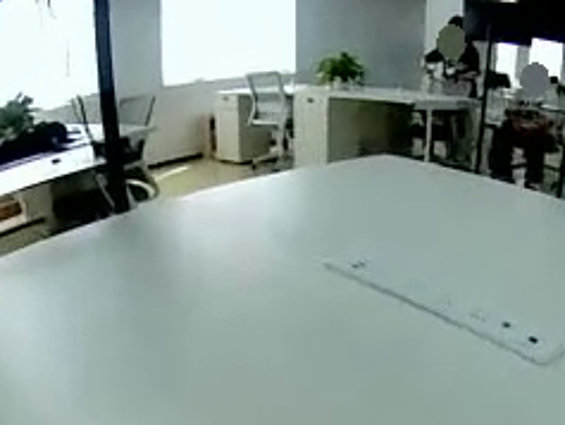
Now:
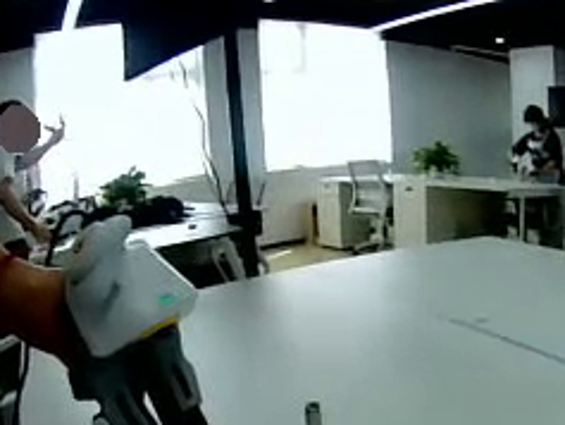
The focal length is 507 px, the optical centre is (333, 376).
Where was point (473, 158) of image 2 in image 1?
[381, 68]
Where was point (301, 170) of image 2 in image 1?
[199, 83]
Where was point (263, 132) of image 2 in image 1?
[161, 45]
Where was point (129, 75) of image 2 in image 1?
out of view
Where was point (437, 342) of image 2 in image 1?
[306, 301]
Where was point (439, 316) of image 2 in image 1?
[315, 262]
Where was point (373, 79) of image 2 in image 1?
out of view
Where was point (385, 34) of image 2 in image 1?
out of view
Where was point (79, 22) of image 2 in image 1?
out of view
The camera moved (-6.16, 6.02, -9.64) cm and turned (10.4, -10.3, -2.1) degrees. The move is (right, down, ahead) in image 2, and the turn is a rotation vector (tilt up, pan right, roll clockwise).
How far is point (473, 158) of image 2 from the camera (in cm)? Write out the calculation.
In image 1: (381, 68)
Lens distortion: too large to triangulate
Depth ≈ 608.8 cm
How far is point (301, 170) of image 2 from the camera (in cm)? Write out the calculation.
In image 1: (199, 83)
Lens distortion: too large to triangulate
Depth ≈ 519.1 cm
